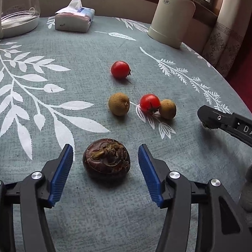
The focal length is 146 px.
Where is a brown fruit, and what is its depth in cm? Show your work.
Location: (119, 104)
Endpoints: (118, 92), (118, 116)
Size in pixels = 116 - 92 = 24 px
Physical size ≈ 2.9 cm
Distance = focal length · physical size / size in pixels = 146 · 2.9 / 24 = 17.6 cm
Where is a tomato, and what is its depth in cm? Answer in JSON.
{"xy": [120, 69], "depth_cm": 21.7}
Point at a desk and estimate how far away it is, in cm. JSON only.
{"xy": [82, 50], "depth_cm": 26.4}
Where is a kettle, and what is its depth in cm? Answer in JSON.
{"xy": [11, 5], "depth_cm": 25.4}
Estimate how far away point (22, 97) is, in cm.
17.0
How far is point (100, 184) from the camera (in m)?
0.119
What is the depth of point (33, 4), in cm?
28.7
